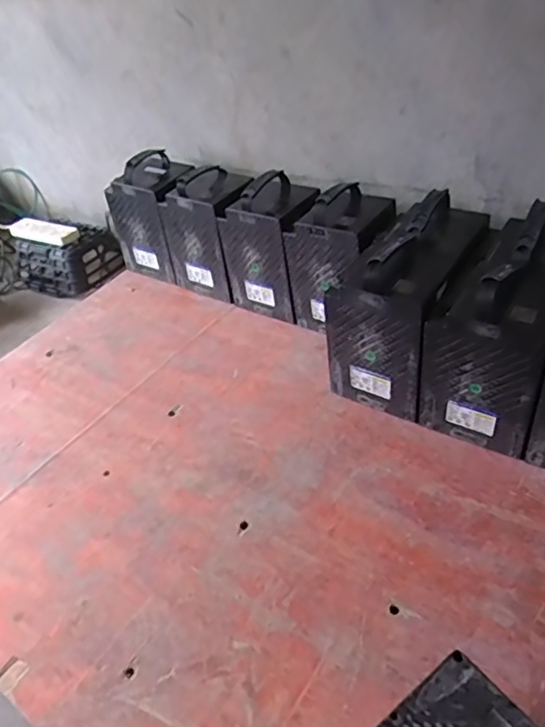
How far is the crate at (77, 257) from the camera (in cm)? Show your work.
Opposite edges: (18, 260), (123, 260)
True span ~ 31.1 cm
Span in the image = 123 - 18 = 105 px
Focal length ~ 580 px
Distance from the camera = focal length * true span / span in the image = 580 * 31.1 / 105 = 171.8 cm
